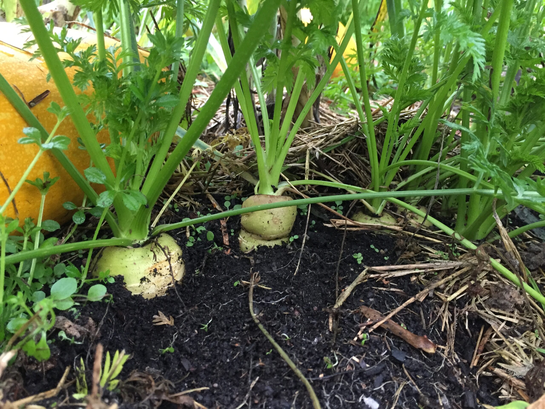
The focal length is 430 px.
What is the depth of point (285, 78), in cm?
27.2
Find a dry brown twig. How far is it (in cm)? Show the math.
Location: (418, 297)
Endpoints: (368, 331), (470, 267)
Size in the image = √((470 - 368)² + (331 - 267)²) = 120 px
Physical size ≈ 7.7 cm
Distance = focal length · physical size / size in the image = 430 · 7.7 / 120 = 27.6 cm
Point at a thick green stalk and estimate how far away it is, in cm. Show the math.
Location: (325, 199)
Endpoints: (154, 229), (535, 196)
Size in the image = √((535 - 154)² + (229 - 196)²) = 382 px
Physical size ≈ 22.9 cm
Distance = focal length · physical size / size in the image = 430 · 22.9 / 382 = 25.8 cm
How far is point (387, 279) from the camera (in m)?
0.288
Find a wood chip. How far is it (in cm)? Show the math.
Location: (400, 330)
Endpoints: (359, 307), (435, 351)
Size in the image = √((435 - 359)² + (351 - 307)²) = 88 px
Physical size ≈ 5.1 cm
Distance = focal length · physical size / size in the image = 430 · 5.1 / 88 = 24.9 cm
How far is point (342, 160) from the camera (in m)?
0.376
